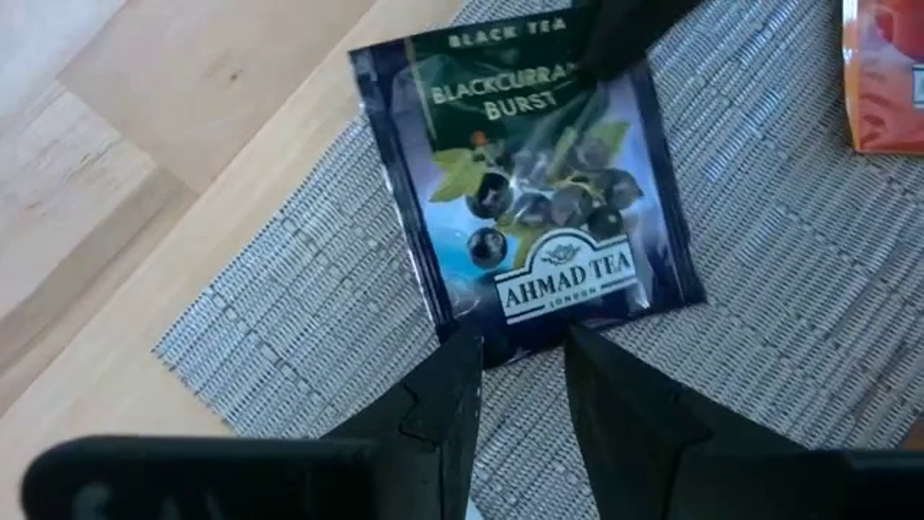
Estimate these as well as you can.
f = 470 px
Give the two-axis move, ignoring depth, that centers the gripper on the dark sachet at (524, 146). I need it in cm. Positive means left and down.
-0.4, -4.4
Would the gripper still be short of the dark sachet after advancing 4 cm in the direction it points? Write 1 for yes and 0 for no.
0
